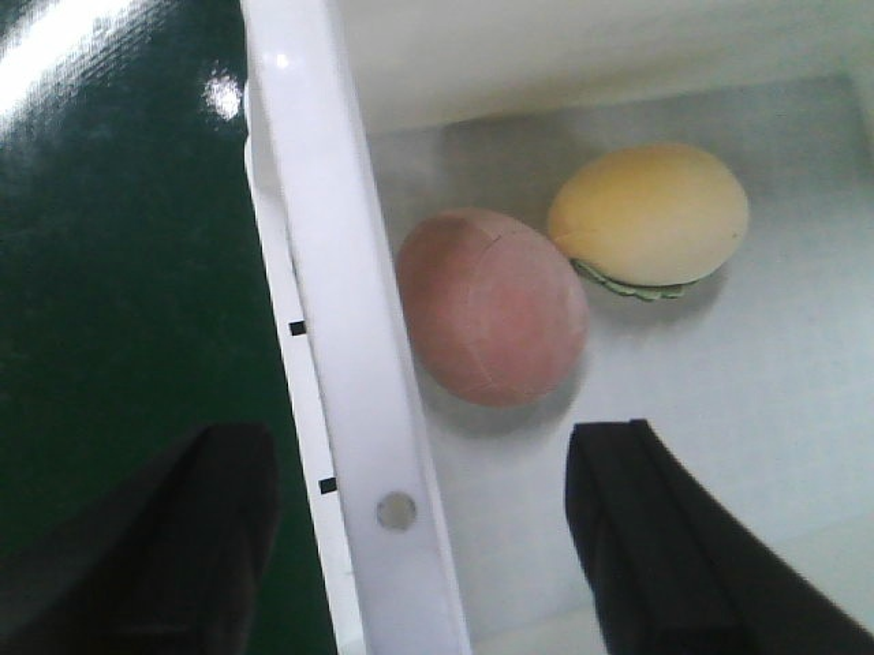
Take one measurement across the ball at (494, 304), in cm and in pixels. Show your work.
Physical size ≈ 8.6 cm
Endpoints: (475, 209), (514, 405)
Size in pixels = √((514 − 475)² + (405 − 209)²) = 200 px
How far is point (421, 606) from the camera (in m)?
0.105
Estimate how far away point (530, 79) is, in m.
0.312
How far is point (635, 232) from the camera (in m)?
0.284
